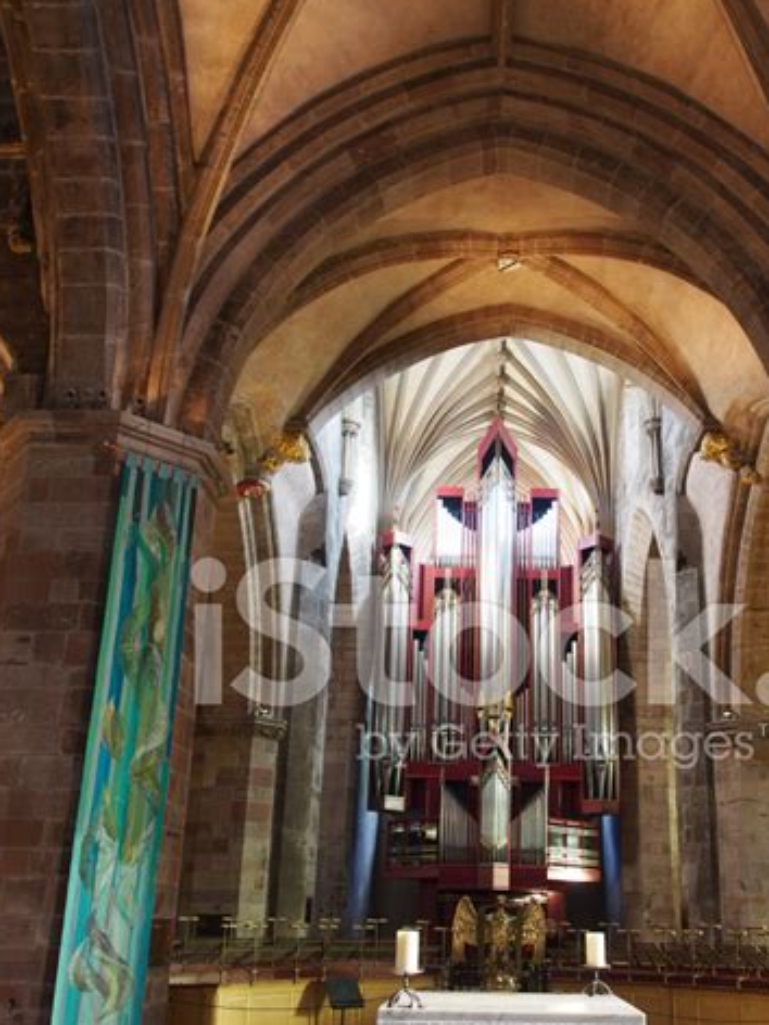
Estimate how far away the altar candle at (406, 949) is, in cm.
427.0
